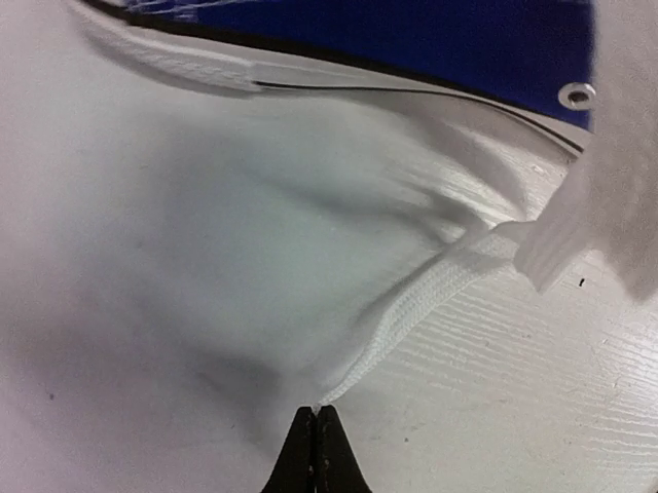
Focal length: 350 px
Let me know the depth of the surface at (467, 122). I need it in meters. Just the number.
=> 0.093
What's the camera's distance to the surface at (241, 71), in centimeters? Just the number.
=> 8.8
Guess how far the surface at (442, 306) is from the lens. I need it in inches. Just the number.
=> 3.9
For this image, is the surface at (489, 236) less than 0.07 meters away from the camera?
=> No
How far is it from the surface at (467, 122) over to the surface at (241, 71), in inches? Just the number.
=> 2.6
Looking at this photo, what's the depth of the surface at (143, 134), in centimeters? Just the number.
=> 10.1
